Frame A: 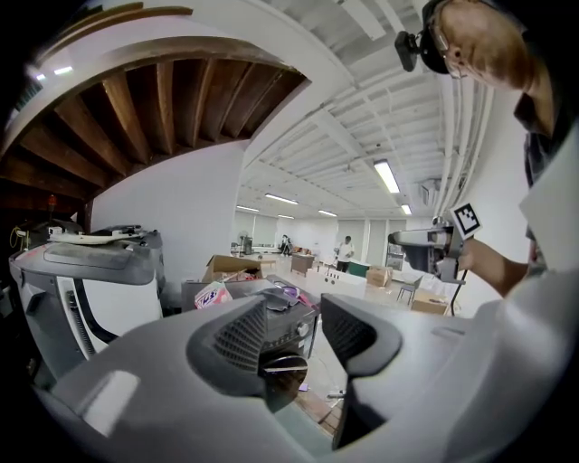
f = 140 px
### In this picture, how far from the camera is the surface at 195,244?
About 4.7 ft

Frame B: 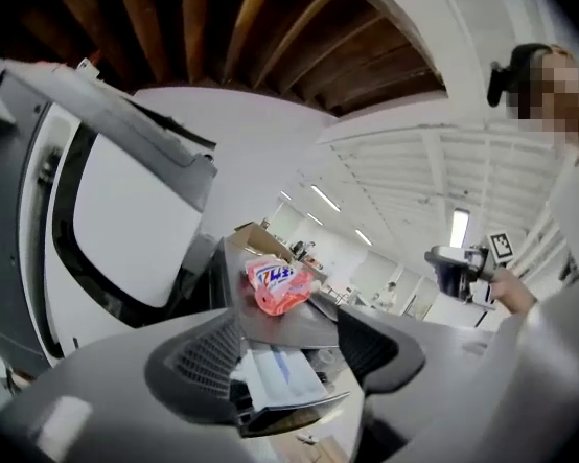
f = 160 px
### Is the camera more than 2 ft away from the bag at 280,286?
Nope

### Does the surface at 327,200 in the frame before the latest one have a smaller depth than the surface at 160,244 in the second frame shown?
Nope

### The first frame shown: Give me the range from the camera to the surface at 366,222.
About 16.9 ft

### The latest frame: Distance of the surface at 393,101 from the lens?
About 3.3 ft

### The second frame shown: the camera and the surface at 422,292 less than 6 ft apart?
Nope

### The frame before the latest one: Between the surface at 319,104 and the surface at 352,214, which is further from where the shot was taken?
The surface at 352,214

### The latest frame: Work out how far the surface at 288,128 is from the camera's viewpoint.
About 4.8 ft

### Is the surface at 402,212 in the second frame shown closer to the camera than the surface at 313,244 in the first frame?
Yep

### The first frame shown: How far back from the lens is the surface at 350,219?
About 18.4 ft

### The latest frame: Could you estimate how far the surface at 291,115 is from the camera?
About 4.6 ft

